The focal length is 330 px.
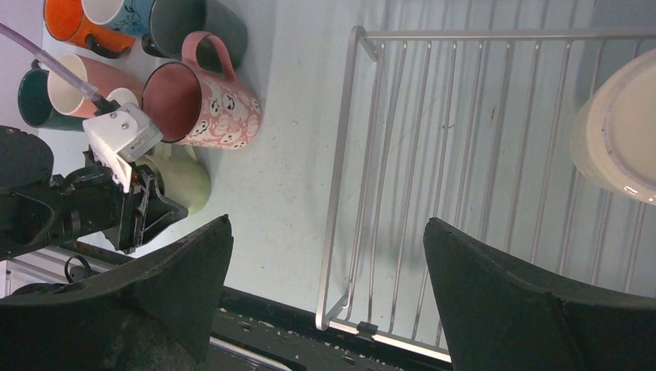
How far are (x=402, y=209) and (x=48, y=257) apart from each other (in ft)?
2.200

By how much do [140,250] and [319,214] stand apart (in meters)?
0.326

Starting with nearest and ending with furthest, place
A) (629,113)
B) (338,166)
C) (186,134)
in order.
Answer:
(629,113), (338,166), (186,134)

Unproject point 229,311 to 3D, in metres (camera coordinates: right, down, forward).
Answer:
(-0.146, 0.181, 0.480)

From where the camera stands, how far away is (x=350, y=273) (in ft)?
1.346

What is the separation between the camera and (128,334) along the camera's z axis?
2.84 inches

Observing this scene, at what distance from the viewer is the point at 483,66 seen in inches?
13.79

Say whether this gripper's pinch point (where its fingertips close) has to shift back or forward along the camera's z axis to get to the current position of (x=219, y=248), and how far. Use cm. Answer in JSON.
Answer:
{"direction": "back", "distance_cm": 1.9}

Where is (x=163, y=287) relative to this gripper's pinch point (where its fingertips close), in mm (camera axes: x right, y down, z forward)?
(-42, 10, -63)

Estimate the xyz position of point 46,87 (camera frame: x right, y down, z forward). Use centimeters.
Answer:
(-43.7, -15.1, 50.7)

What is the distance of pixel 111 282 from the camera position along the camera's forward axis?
3.03 inches

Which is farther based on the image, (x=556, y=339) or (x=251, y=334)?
(x=251, y=334)

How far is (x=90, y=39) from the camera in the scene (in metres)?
0.460

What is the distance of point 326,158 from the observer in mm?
418

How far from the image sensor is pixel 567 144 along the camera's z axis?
32.5 cm

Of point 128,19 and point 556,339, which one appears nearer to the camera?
point 556,339

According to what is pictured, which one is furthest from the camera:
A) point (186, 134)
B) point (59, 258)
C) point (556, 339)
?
point (59, 258)

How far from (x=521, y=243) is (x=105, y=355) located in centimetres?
36.9

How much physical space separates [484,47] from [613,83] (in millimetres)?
163

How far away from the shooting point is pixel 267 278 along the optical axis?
0.456 metres

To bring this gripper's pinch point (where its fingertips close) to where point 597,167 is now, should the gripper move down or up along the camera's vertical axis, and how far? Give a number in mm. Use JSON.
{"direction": "up", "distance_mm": 29}

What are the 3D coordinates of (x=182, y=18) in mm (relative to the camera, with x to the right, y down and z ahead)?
(-186, -211, 415)

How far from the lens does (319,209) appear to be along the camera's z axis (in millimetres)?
424

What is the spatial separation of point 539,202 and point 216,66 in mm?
409

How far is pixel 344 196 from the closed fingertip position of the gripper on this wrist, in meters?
0.262

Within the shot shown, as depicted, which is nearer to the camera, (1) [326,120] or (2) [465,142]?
(2) [465,142]

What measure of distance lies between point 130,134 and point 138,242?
0.127 m
